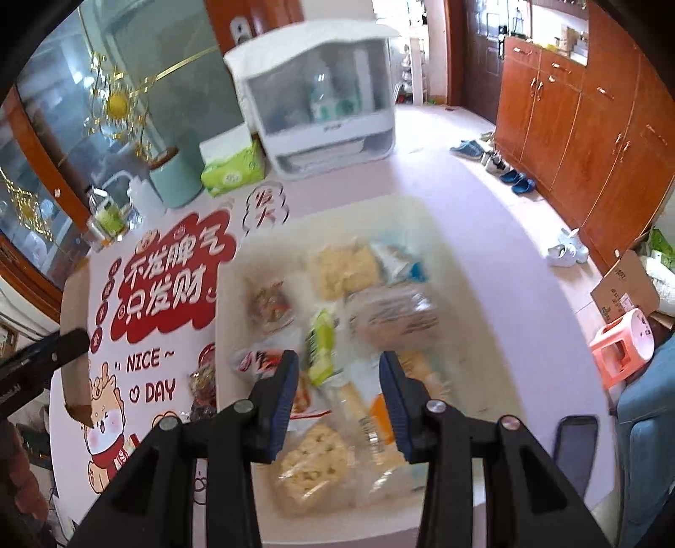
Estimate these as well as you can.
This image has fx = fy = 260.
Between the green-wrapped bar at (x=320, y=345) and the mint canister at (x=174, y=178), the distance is 518 mm.
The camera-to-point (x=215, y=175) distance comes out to 465 mm.
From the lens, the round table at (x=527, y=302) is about 274 mm away.
